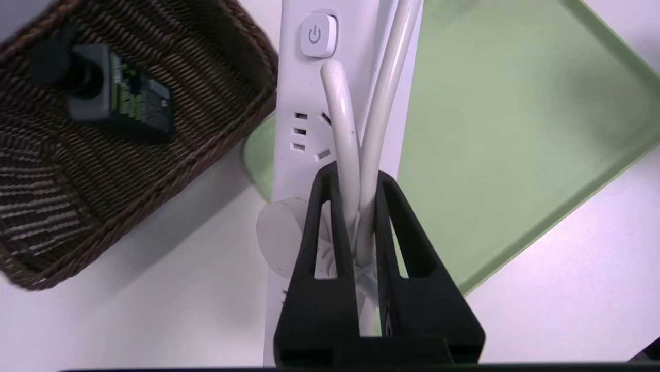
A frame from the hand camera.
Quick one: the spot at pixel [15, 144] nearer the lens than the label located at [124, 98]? no
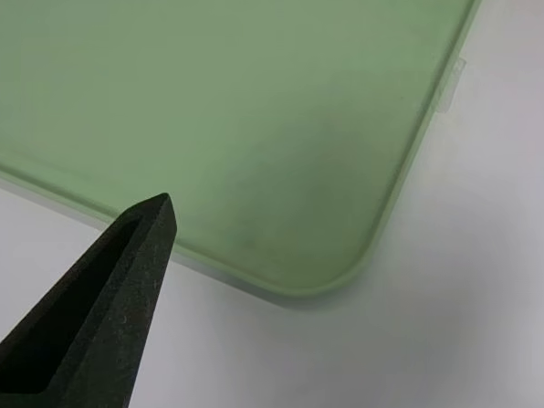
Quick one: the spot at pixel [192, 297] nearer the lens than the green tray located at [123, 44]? yes
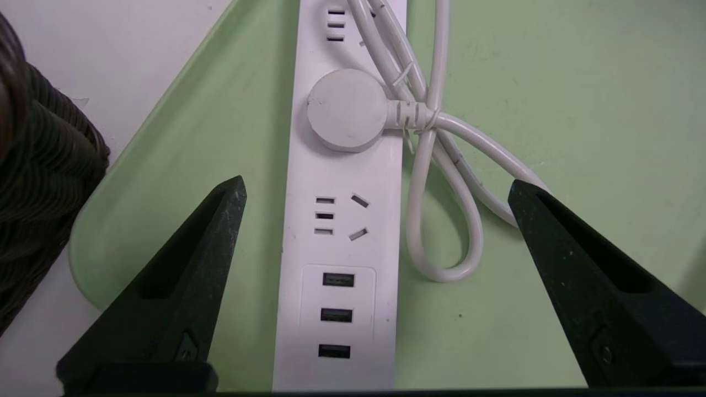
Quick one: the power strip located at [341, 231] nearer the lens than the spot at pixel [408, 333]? yes
